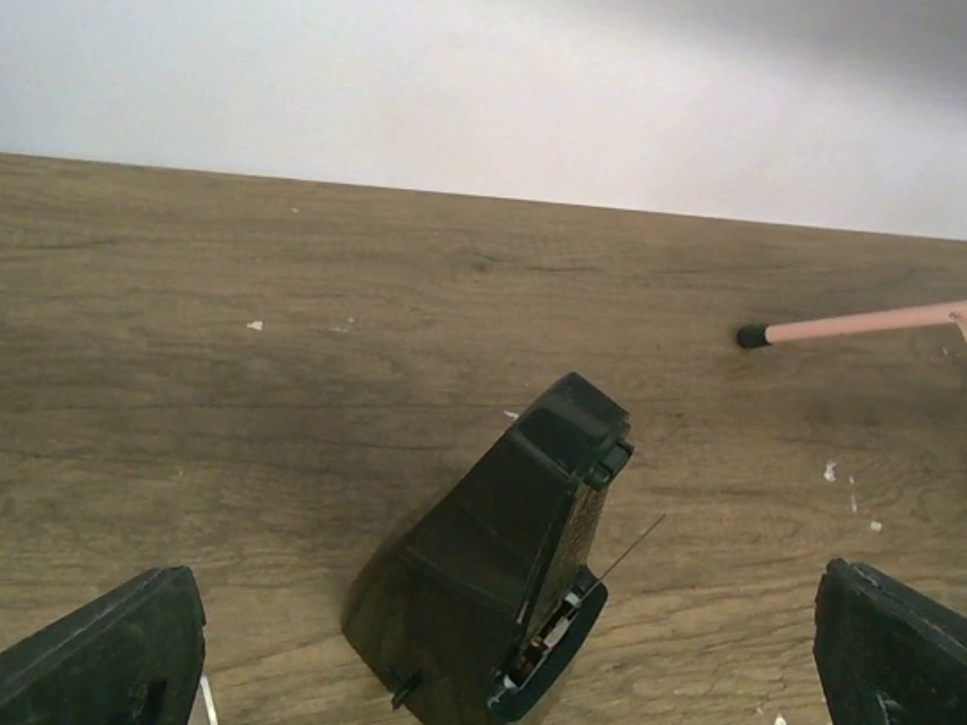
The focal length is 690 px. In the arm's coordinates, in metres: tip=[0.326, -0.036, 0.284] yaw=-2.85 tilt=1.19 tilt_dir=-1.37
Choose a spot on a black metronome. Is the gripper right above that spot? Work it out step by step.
Black metronome: pixel (472, 612)
Spot straight below the gripper: below the image
Error right in the image ≈ 0.021 m
Error up in the image ≈ 0.065 m
Image right, in the arm's axes = (cos(yaw), sin(yaw)) = (cos(-2.85), sin(-2.85)) = (-0.958, -0.287)
Image up, in the arm's axes = (-sin(yaw), cos(yaw)) = (0.287, -0.958)
Move = error right × image right + error up × image up = 0.021 × (-0.958, -0.287) + 0.065 × (0.287, -0.958) = (-0.001, -0.068) m
Target = tip + move = (0.326, -0.036) + (-0.001, -0.068) = (0.325, -0.104) m
Length of the move = √((-0.001)² + (-0.068)²) = 0.068 m
Lined up (within 0.02 m)? 0.068 ≥ 0.02, so no
